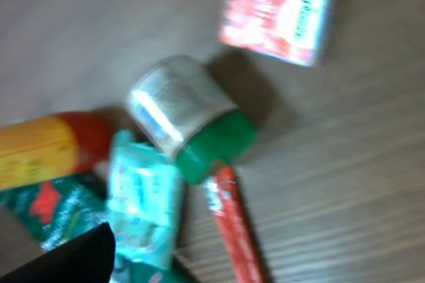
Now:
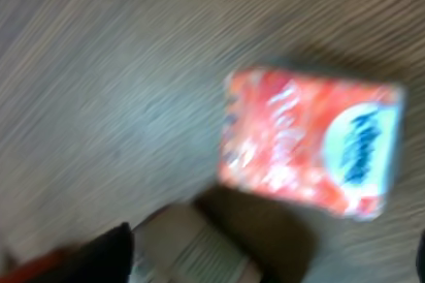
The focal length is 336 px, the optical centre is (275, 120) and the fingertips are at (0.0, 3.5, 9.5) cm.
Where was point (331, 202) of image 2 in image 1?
[283, 52]
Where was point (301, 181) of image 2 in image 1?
[267, 37]
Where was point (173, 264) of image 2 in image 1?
[187, 78]
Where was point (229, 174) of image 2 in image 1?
[226, 33]
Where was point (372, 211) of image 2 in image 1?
[307, 60]
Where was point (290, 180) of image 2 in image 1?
[261, 36]
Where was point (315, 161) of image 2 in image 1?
[275, 24]
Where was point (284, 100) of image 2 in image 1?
out of view
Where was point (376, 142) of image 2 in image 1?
[310, 14]
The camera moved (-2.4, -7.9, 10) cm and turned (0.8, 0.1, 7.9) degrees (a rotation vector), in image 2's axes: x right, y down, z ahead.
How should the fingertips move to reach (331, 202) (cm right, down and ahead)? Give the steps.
Same point in image 1: (283, 52)
Lens distortion: small
With the camera's turn undone = (283, 52) rotated by (-0.8, -0.1, -7.9) degrees = (273, 56)
Parallax in y = 56 - 202 = -146 px
Pixels from centre = 56 - 120 = -64 px
Depth = (focal length × move down - pixels from centre × move ahead) / parallax = (336 × (-7.9) - (-64) × 10) / (-146) = (-2654.4 - (-640)) / (-146) = -2014.4 / (-146) = 13.8 cm
Right of the camera = (x - centre x) × depth / focal length = (331 - 275) × 13.8 / 336 = 2.3 cm
Down from the camera = (y - centre y) × depth / focal length = (202 - 120) × 13.8 / 336 = 3.4 cm
From the fingertips = (right, down, depth) - fingertips = (2.3, 3.4, 13.8) - (0.0, 3.5, 9.5) = (2.3, -0.1, 4.3) cm
Between the fingers? no
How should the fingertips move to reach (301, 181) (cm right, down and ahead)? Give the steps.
Same point in image 1: (267, 37)
Lens distortion: small
With the camera's turn undone = (267, 37) rotated by (-0.8, -0.1, -7.9) degrees = (255, 44)
Parallax in y = 44 - 181 = -137 px
Pixels from centre = 44 - 120 = -76 px
Depth = (focal length × move down - pixels from centre × move ahead) / parallax = (336 × (-7.9) - (-76) × 10) / (-137) = (-2654.4 - (-760)) / (-137) = -1894.4 / (-137) = 13.8 cm
Right of the camera = (x - centre x) × depth / focal length = (301 - 275) × 13.8 / 336 = 1.1 cm
Down from the camera = (y - centre y) × depth / focal length = (181 - 120) × 13.8 / 336 = 2.5 cm
From the fingertips = (right, down, depth) - fingertips = (1.1, 2.5, 13.8) - (0.0, 3.5, 9.5) = (1.1, -1.0, 4.3) cm
Between the fingers? no
